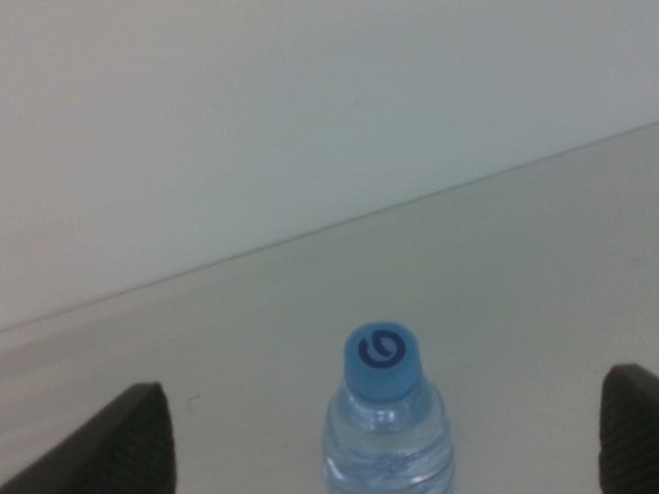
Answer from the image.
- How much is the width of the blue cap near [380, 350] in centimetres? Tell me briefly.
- Maybe 3.1 cm.
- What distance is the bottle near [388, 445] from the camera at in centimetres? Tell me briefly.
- It's 30.1 cm away.
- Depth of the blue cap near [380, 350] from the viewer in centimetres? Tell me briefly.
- Looks like 29.7 cm.
